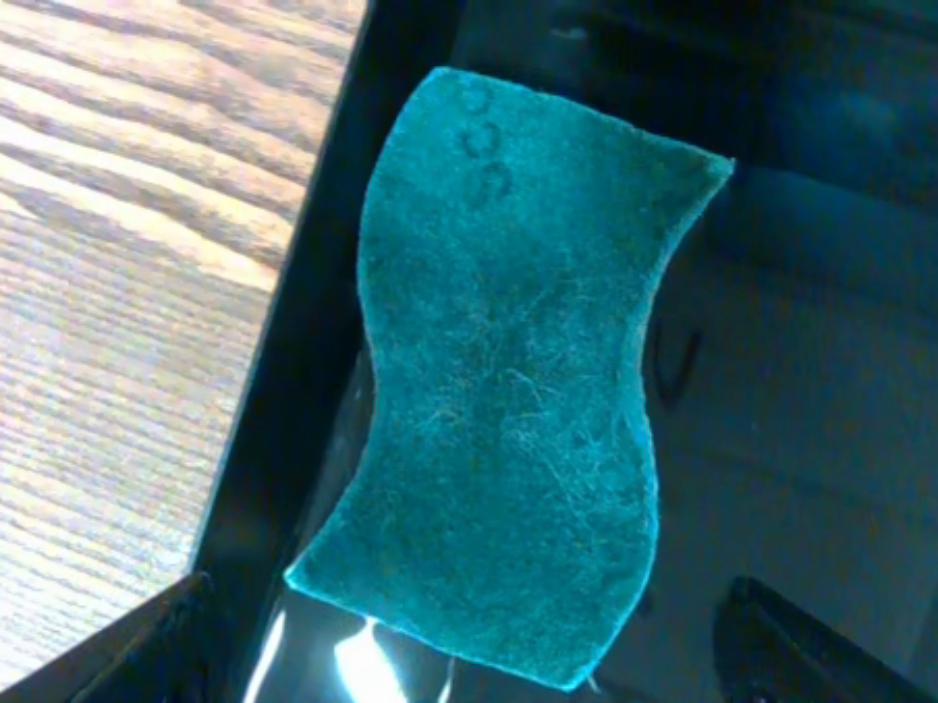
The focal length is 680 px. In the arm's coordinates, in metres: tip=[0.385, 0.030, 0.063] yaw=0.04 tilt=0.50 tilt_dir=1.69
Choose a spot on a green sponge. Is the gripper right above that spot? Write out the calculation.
Green sponge: at (482, 546)
Spot straight below the gripper: (474, 550)
Offset right in the image ≈ 0.001 m
Offset up in the image ≈ 0.001 m
Image right, in the arm's axes = (cos(yaw), sin(yaw)) = (cos(0.04), sin(0.04)) = (0.999, 0.040)
Image up, in the arm's axes = (-sin(yaw), cos(yaw)) = (-0.040, 0.999)
Move = offset right × image right + offset up × image up = 0.001 × (0.999, 0.040) + 0.001 × (-0.040, 0.999) = (0.001, 0.001) m
Target = tip + move = (0.385, 0.030) + (0.001, 0.001) = (0.386, 0.031) m
Distance to move = √(0.001² + 0.001²) = 0.001 m
Lined up (within 0.02 m)? 0.001 < 0.02, so yes
